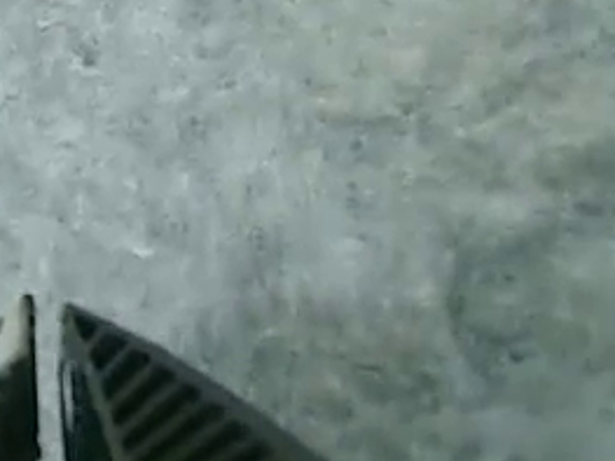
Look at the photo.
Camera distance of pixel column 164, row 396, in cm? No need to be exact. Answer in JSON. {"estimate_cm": 10}
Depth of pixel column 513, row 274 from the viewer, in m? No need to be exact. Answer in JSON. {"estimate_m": 0.18}
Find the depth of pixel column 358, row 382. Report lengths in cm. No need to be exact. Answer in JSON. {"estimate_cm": 18}
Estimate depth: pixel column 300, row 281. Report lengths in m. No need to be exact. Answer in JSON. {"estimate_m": 0.18}
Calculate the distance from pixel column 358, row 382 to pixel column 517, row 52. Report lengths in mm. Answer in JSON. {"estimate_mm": 70}
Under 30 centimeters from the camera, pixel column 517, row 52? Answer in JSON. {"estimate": true}
